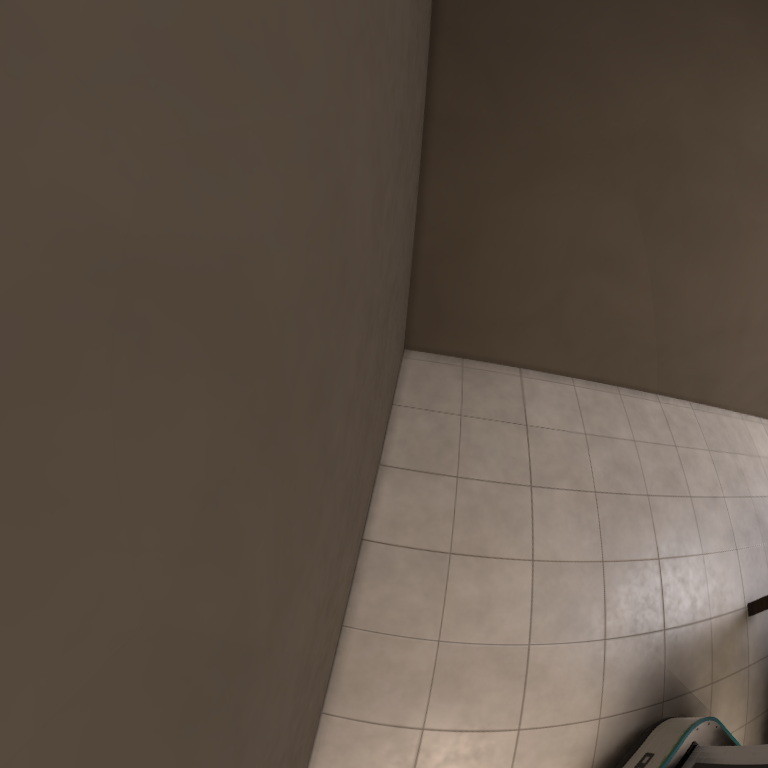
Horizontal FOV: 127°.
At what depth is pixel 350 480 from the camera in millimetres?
652

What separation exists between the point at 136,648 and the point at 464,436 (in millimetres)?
1359

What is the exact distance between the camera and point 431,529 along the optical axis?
1108mm

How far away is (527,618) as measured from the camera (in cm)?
88.0

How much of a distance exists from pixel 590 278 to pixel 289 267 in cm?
141.7

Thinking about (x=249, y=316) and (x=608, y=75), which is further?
(x=608, y=75)

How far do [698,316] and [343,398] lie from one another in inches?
69.41

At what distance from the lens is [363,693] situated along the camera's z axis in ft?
2.383

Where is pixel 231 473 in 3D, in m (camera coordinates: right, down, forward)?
(-0.089, 0.052, 0.185)

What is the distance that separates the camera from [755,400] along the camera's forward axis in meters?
1.381

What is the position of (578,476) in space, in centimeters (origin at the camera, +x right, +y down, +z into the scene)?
(80.1, 38.1, 124.5)

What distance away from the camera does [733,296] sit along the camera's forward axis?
1031 mm

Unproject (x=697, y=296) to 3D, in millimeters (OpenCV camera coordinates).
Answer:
(1453, -405, 1111)

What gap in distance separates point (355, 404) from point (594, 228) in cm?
117.6

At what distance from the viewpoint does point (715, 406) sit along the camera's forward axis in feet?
4.977

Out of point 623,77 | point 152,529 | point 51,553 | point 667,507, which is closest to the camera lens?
point 51,553

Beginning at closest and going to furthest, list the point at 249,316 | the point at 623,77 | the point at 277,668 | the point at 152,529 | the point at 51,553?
the point at 51,553
the point at 152,529
the point at 249,316
the point at 277,668
the point at 623,77

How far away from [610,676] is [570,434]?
103.3 centimetres

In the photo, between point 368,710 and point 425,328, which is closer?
point 368,710

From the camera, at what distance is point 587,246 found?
113.7 centimetres

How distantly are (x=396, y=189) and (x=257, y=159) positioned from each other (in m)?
0.567

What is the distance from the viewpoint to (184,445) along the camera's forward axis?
13.7 centimetres

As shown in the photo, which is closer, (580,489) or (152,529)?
(152,529)
